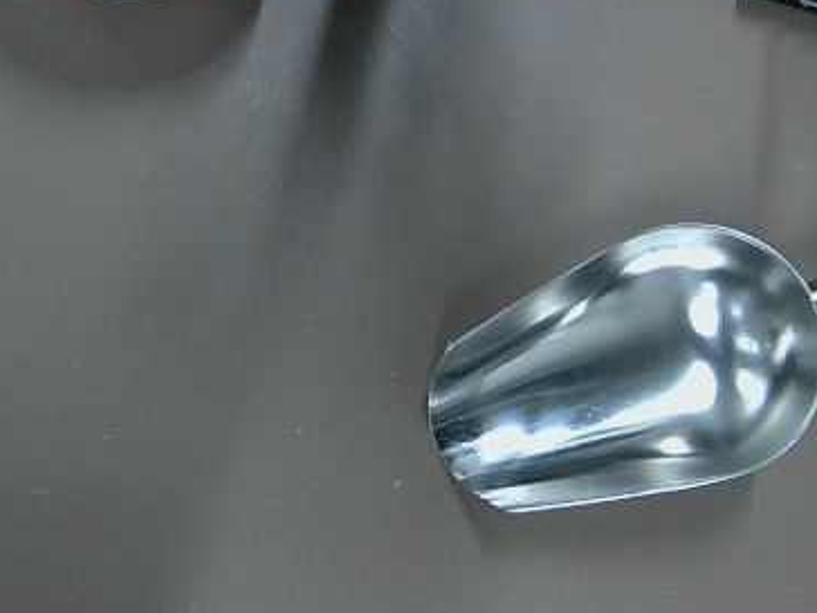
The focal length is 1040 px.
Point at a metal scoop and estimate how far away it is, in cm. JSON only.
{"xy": [665, 364], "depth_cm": 39.9}
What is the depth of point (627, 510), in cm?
41.6
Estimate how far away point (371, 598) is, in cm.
40.0
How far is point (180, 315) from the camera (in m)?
0.417
